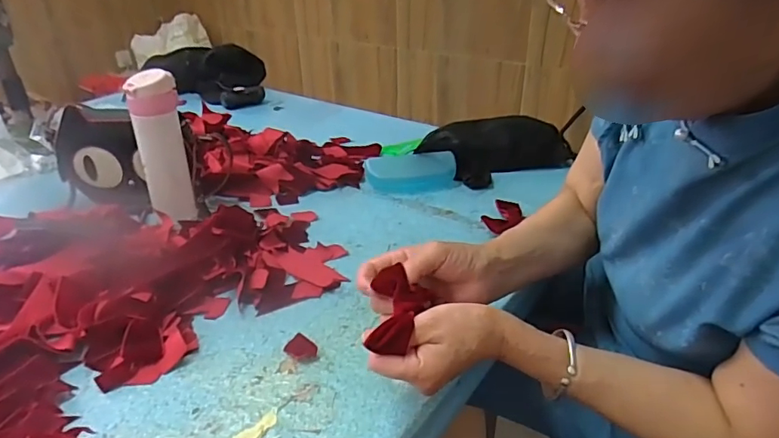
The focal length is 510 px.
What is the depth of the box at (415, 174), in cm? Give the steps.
Edges: (365, 175), (456, 170)
Actual size ≈ 15.2 cm
Size in pixels = √((456 - 365)² + (175 - 170)²) = 91 px
Depth = focal length × actual size / size in pixels = 510 × 15.2 / 91 = 85.2 cm
